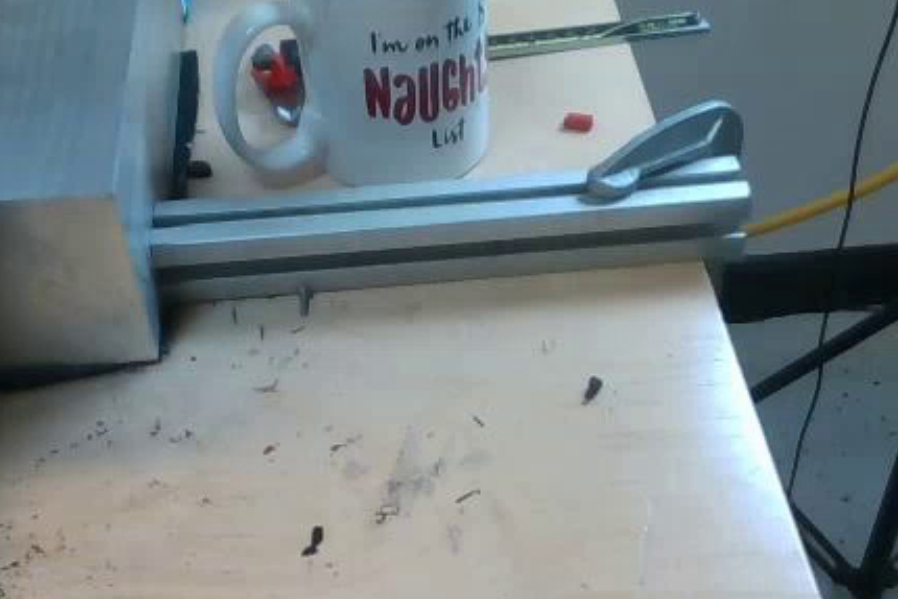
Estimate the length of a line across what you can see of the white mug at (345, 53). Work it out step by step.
Physical size ≈ 11.1 cm
Endpoints: (218, 53), (485, 53)
Size in pixels = 485 - 218 = 267 px
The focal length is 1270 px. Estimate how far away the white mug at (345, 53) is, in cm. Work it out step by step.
Distance = focal length · physical size / size in pixels = 1270 · 11.1 / 267 = 52.8 cm
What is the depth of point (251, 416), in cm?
47.4
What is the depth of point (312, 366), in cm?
49.1
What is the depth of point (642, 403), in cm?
46.9
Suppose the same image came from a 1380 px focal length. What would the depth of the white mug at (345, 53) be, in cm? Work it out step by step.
Distance = focal length · physical size / size in pixels = 1380 · 11.1 / 267 = 57.4 cm
